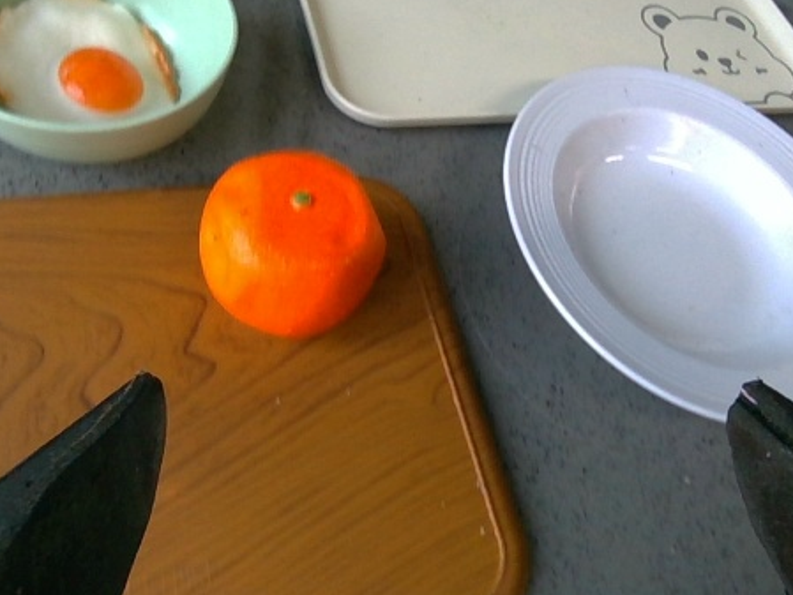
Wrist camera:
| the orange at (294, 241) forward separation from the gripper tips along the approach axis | 14.2 centimetres |
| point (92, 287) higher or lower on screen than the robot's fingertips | higher |
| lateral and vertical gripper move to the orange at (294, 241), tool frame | 3.9 centimetres to the left; 5.3 centimetres down |
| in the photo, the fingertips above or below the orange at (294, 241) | below |
